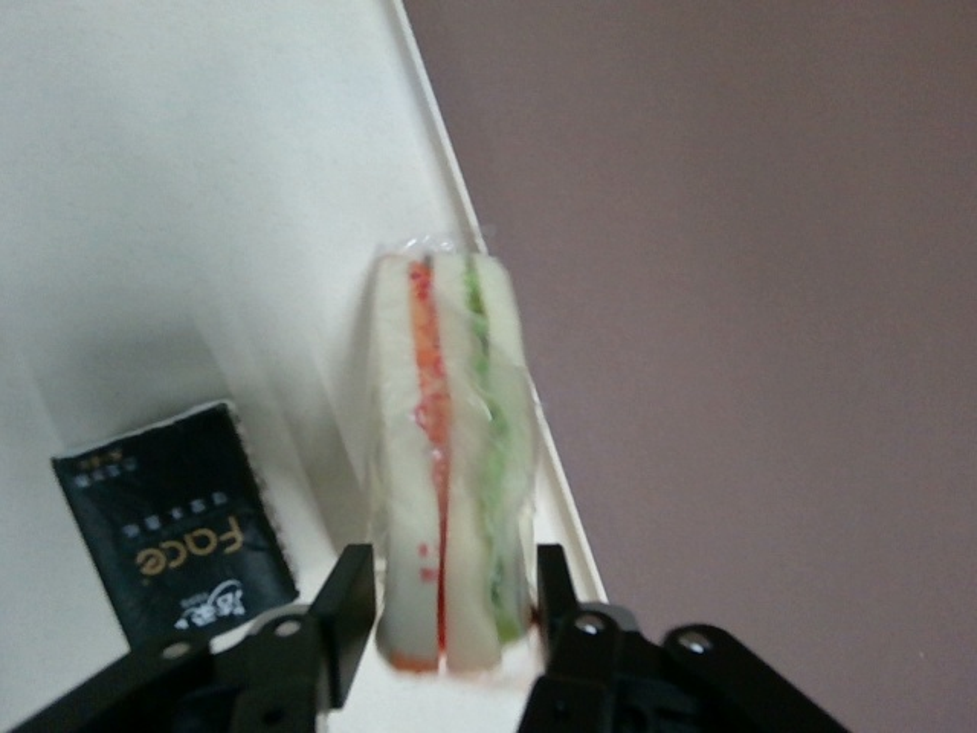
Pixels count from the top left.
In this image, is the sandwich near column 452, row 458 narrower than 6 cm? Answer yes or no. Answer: Yes.
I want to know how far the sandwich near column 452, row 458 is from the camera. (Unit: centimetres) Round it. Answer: 17
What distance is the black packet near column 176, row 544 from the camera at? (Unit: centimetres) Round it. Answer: 19
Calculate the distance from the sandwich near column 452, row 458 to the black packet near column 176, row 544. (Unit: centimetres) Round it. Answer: 10
